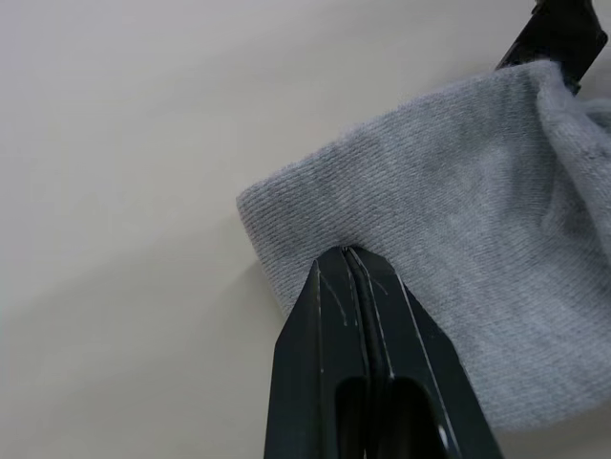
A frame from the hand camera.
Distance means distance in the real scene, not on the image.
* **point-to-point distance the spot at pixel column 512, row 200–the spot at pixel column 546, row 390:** 5.0cm
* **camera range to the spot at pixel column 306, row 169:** 9.1cm
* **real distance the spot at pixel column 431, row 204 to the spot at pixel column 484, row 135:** 2.7cm
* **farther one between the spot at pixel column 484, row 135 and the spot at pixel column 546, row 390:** The spot at pixel column 484, row 135
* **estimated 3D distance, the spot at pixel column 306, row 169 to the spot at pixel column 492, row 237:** 5.3cm
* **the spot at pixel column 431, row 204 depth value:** 9.9cm
